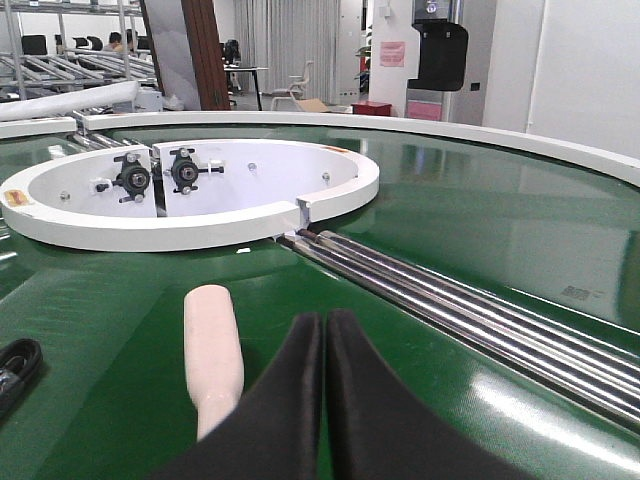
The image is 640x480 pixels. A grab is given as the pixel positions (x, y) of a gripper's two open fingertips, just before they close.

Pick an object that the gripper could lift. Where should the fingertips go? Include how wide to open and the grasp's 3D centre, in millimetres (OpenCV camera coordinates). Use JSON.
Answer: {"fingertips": [[170, 381], [256, 369]], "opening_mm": 61, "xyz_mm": [-75, 108, 356]}

